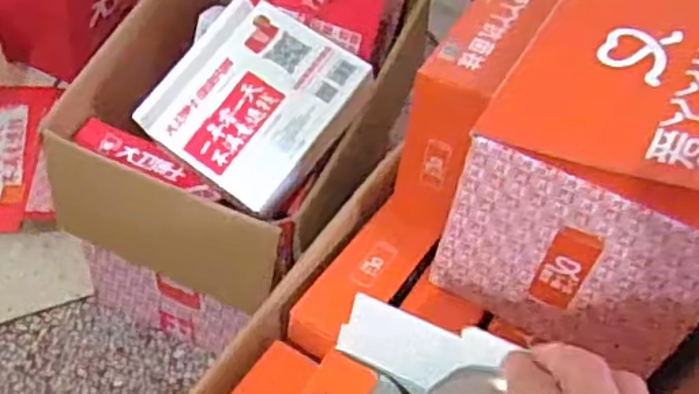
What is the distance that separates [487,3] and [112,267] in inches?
24.89

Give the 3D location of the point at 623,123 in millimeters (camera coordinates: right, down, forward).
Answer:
(192, -51, 605)

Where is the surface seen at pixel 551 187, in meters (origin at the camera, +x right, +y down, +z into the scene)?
(0.145, -0.006, 0.613)

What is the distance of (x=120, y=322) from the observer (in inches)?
45.42

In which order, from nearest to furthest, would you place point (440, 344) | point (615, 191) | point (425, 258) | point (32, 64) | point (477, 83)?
point (440, 344), point (615, 191), point (477, 83), point (425, 258), point (32, 64)

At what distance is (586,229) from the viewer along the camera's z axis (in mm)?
623

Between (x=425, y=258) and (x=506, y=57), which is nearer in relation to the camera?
(x=506, y=57)

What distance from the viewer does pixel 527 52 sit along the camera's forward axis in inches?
26.65

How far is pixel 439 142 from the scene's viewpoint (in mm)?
714

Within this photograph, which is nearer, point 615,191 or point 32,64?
point 615,191

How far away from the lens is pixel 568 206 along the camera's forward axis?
2.024 feet

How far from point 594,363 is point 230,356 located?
36.2cm

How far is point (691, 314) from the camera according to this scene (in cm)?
63.1

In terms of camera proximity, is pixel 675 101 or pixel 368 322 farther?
pixel 675 101

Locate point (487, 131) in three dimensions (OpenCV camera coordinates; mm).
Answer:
(100, -48, 615)

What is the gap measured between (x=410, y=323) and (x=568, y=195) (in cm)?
19.8

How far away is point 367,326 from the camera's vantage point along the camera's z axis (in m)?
0.481

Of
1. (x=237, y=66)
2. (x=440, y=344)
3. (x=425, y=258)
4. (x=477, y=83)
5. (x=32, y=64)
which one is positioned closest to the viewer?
(x=440, y=344)

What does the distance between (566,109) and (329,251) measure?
27.1 centimetres

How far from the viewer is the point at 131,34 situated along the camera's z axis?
1.020 m

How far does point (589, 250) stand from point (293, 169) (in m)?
0.330

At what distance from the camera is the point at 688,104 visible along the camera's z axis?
612mm

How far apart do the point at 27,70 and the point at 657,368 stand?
119.4cm
